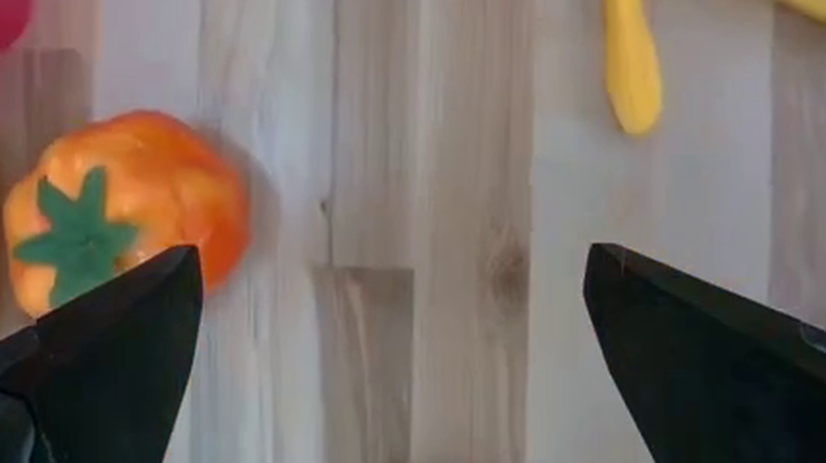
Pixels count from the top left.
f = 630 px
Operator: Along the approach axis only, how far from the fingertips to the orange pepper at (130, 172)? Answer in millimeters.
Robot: 82 mm
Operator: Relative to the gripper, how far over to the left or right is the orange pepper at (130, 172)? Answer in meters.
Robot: left 0.073 m
